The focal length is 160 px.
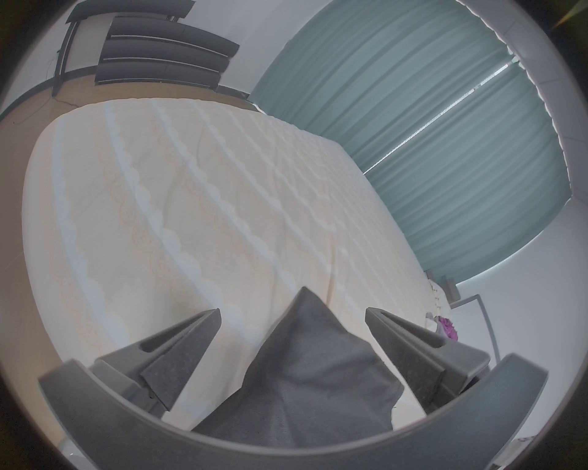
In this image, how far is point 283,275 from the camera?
0.18 metres

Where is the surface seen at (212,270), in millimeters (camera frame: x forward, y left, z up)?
(130, 73, -31)

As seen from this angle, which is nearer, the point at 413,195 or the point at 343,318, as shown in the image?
the point at 343,318

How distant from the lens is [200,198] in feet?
0.50

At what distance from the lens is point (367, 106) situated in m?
1.10

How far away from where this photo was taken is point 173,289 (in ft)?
0.33

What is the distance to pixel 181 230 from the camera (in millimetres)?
126

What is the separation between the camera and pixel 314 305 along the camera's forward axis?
18.1 cm

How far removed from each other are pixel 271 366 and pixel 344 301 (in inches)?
6.38

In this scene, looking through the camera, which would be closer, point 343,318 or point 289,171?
point 343,318

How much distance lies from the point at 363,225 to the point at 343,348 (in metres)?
0.39

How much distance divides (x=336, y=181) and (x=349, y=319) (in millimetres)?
423

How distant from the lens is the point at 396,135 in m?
1.10

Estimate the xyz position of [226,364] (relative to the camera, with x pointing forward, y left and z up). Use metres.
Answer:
(0.099, 0.053, -0.102)

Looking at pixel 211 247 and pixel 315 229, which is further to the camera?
pixel 315 229

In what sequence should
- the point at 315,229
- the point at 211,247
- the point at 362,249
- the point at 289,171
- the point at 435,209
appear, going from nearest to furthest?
the point at 211,247, the point at 315,229, the point at 289,171, the point at 362,249, the point at 435,209

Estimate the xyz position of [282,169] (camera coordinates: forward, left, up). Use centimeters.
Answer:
(30.1, 2.3, 13.2)

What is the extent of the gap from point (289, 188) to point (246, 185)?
0.09m

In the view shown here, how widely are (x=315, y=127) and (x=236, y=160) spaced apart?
5.113 feet

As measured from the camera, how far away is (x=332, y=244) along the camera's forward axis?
0.942 ft

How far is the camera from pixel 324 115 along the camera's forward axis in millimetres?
1311

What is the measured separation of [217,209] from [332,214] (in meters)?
0.25

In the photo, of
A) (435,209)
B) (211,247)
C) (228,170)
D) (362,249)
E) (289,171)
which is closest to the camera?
(211,247)
